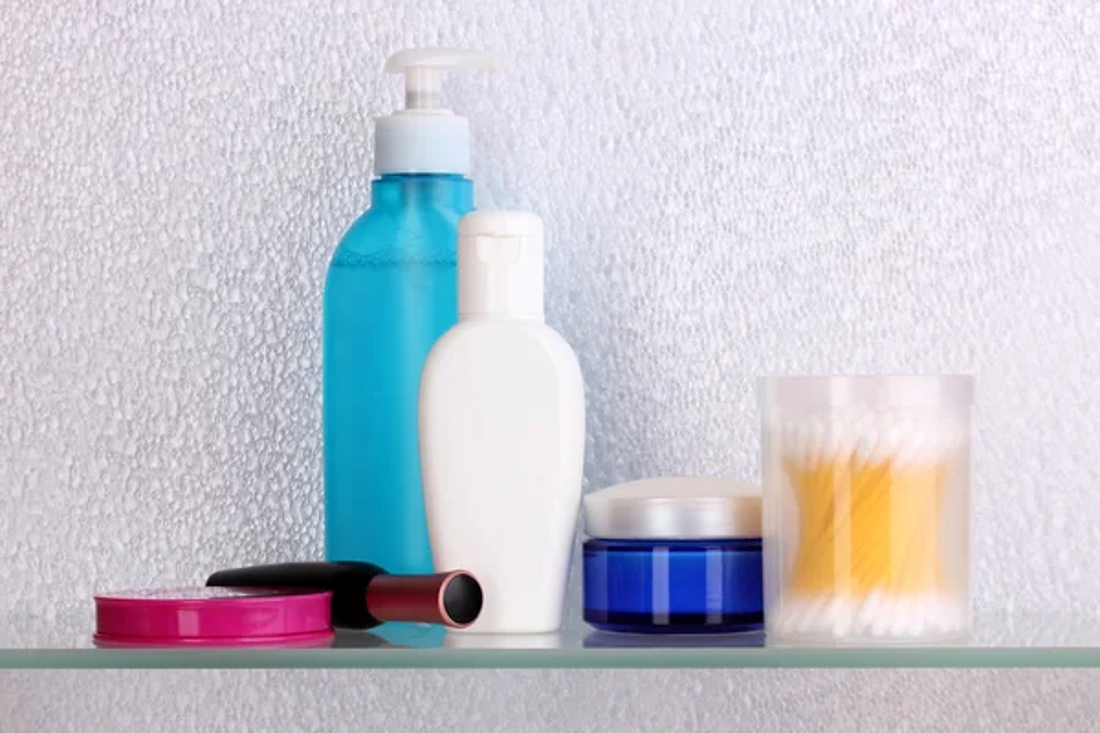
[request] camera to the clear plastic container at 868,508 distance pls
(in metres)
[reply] Estimated at 0.790 m.
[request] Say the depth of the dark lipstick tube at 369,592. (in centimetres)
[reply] Somewhere near 82.2 cm.
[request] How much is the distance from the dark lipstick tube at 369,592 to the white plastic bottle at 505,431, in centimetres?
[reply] I'd say 7.2 cm.
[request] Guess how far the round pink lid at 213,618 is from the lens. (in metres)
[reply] Its depth is about 0.801 m.
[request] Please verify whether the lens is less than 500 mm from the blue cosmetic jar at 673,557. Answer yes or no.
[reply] no
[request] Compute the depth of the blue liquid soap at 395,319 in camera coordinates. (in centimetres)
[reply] I'd say 88.0 cm.
